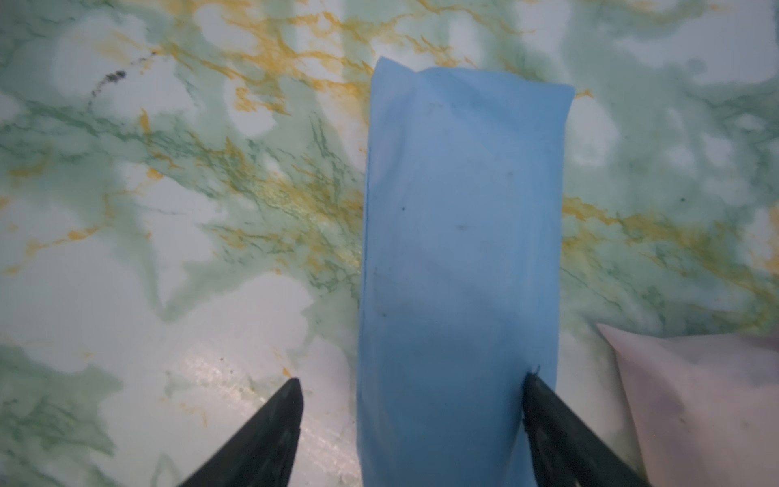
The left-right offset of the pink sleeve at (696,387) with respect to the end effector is 103 mm right.
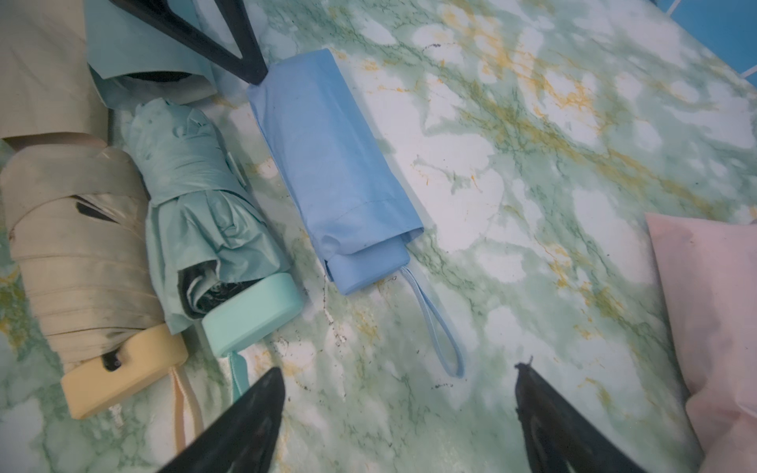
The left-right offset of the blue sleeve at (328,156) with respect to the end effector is 46 mm left.
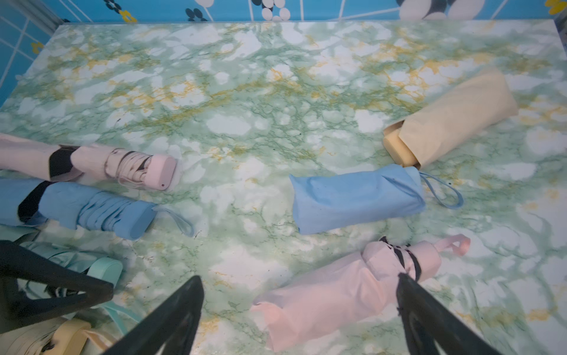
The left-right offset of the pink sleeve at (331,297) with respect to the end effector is 37 mm right.
